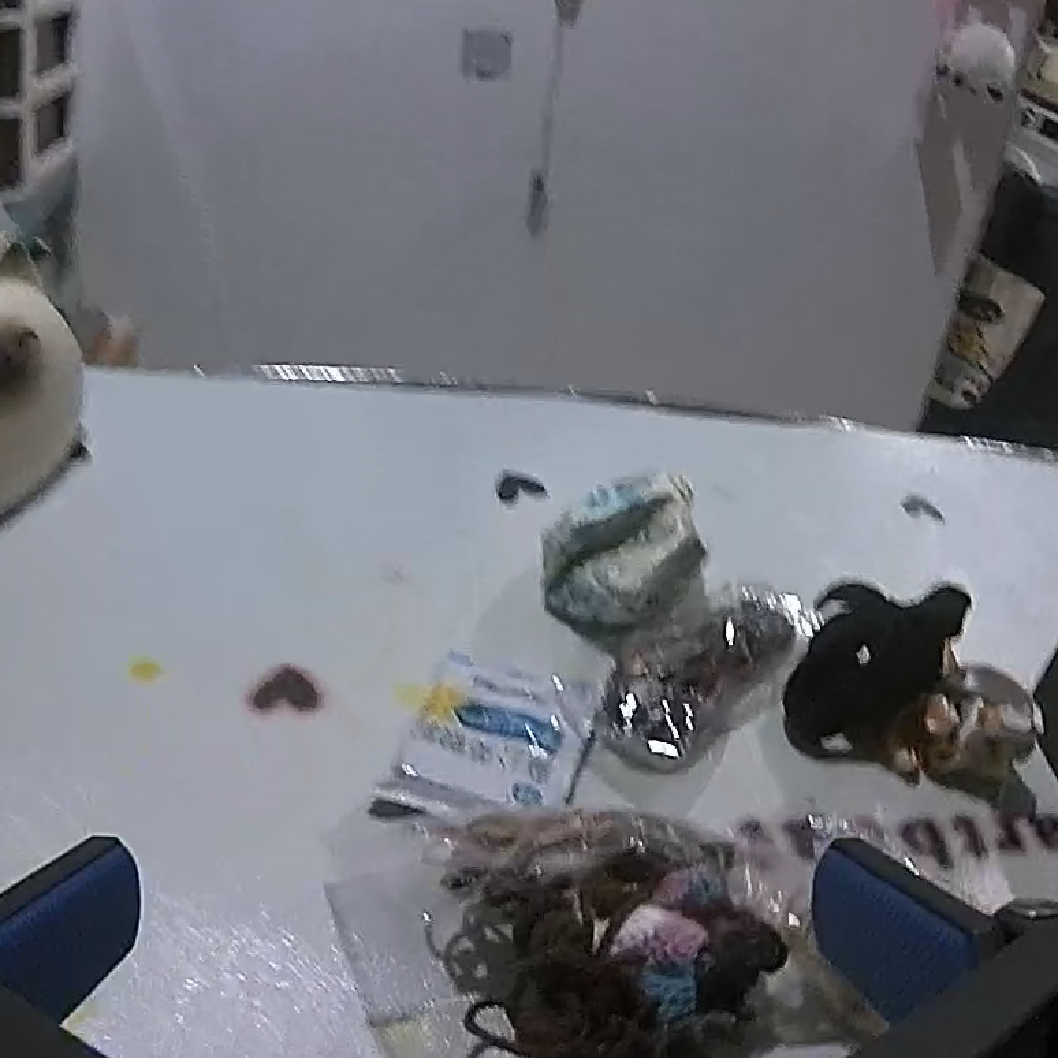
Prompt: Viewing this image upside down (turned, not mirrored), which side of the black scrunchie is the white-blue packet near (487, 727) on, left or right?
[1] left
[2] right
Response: 2

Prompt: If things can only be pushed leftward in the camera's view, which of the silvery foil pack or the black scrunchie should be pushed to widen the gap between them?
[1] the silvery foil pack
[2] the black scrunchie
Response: 1

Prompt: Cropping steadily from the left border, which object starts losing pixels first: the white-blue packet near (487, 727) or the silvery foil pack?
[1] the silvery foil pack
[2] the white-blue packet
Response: 2

